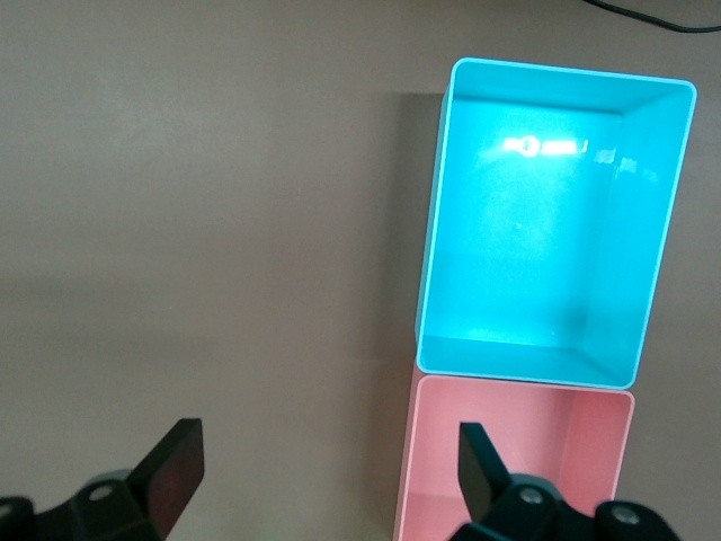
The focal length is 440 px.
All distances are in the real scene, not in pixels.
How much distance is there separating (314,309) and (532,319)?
28.2 cm

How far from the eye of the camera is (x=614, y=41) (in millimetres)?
503

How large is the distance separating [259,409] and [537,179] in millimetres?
466

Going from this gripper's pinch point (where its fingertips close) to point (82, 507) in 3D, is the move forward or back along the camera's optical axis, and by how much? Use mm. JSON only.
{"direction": "back", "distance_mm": 64}

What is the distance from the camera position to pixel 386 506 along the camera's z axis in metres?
0.61

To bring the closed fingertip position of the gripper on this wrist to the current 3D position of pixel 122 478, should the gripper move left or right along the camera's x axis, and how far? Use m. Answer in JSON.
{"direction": "left", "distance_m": 0.053}

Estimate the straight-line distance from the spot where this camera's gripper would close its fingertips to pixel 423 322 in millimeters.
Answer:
311

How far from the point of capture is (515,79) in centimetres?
44.9

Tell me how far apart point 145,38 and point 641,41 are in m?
0.58

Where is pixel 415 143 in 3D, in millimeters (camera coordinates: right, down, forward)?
(62, -155, 524)

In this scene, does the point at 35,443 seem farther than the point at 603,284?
Yes

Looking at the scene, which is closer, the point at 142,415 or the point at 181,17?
the point at 181,17

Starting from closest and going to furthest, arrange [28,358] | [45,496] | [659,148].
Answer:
[659,148], [28,358], [45,496]

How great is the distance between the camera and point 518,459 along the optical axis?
596 millimetres

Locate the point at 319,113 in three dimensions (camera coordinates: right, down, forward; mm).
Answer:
(-52, -189, 517)

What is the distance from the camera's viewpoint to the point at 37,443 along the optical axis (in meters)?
0.59

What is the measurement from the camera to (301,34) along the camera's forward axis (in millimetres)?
501

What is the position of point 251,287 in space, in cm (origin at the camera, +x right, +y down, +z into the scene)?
(-14.2, 2.0, 55.6)

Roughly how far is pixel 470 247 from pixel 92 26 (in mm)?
516

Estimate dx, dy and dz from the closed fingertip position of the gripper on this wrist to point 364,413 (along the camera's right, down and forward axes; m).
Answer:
(0.012, 0.130, 0.424)

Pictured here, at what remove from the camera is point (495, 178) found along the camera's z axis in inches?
21.02

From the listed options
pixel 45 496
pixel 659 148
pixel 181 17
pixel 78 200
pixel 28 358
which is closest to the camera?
pixel 659 148

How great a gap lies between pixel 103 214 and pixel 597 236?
0.62 m

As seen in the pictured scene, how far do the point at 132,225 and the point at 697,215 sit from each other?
707 millimetres

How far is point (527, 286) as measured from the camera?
1.828 ft

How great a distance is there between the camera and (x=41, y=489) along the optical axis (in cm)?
60.6

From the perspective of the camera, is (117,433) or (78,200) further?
(117,433)
